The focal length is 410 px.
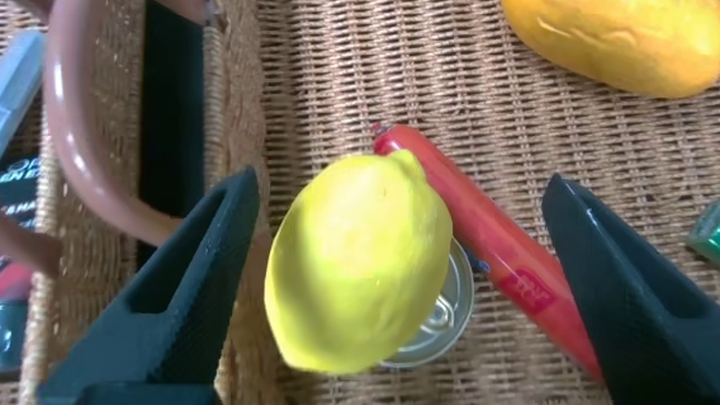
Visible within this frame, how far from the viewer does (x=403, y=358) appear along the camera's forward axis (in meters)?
0.18

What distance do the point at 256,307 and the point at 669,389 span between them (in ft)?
0.53

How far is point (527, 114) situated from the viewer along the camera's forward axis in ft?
0.77

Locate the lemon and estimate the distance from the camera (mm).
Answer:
(358, 263), 113 mm

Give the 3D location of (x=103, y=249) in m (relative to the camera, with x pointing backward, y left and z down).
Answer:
(-0.208, 0.129, 0.024)

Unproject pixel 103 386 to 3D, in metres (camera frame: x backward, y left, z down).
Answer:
(-0.066, 0.041, 0.030)

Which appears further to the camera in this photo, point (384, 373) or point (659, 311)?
point (384, 373)

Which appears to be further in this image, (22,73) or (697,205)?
(22,73)

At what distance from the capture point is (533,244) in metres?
0.19

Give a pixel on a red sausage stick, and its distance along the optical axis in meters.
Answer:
(506, 259), 0.192 meters

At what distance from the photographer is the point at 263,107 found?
0.24 m

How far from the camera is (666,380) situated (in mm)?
74

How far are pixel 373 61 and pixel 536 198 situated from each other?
0.12m

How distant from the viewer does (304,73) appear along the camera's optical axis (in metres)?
0.25

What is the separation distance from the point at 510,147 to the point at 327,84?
0.11 metres

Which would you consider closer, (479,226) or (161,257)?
(161,257)

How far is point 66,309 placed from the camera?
17.8 centimetres

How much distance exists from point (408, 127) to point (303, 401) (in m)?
0.15

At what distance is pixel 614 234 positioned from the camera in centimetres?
9.8

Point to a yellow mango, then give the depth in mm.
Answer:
(620, 24), 189 mm
